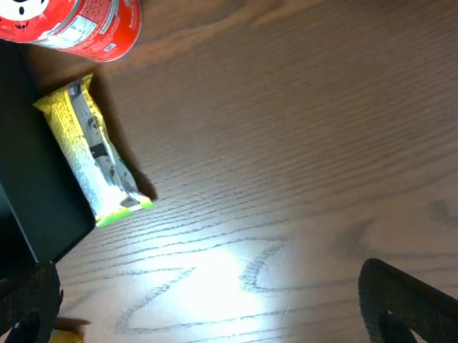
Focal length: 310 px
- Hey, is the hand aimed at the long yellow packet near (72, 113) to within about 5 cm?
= no
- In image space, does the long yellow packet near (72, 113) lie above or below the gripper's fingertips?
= above
